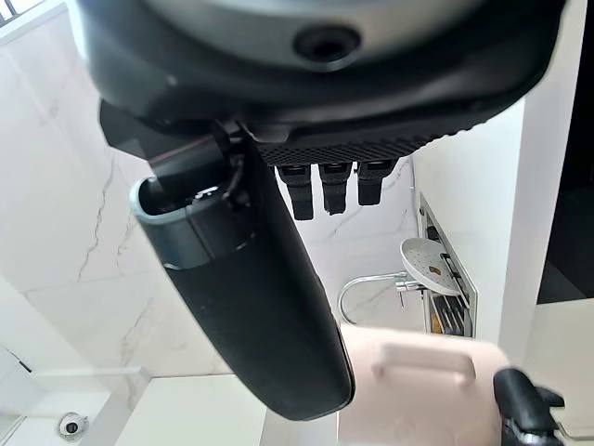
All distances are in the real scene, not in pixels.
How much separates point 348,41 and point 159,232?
0.167 ft

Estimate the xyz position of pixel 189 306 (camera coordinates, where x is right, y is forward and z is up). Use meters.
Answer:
(-0.026, 0.069, -0.018)

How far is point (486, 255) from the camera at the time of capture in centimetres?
37.6

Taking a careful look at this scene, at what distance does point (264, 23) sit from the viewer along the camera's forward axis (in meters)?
0.041

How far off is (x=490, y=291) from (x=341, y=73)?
0.439m

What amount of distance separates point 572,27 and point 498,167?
13.0 centimetres

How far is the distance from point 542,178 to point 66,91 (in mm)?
1068

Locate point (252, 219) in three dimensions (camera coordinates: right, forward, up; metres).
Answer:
(-0.009, 0.062, 0.003)

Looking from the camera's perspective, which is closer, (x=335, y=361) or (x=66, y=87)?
(x=335, y=361)

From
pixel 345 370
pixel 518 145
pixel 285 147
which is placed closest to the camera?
pixel 285 147

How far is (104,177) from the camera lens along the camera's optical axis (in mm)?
899

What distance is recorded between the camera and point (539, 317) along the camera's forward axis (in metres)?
0.412

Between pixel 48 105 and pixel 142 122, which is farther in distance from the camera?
pixel 48 105

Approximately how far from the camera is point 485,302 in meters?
0.408

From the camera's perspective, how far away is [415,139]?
6.2cm

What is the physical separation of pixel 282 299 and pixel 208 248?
2.2 cm

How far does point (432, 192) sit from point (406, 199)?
22.9 cm

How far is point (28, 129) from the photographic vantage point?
0.847 meters

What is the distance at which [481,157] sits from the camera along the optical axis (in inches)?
13.49

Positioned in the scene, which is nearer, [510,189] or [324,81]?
[324,81]

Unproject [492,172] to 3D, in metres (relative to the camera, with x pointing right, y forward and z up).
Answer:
(0.226, 0.321, 0.070)

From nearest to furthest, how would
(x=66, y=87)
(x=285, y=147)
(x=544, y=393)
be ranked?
(x=285, y=147) → (x=544, y=393) → (x=66, y=87)

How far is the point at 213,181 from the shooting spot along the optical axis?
61mm
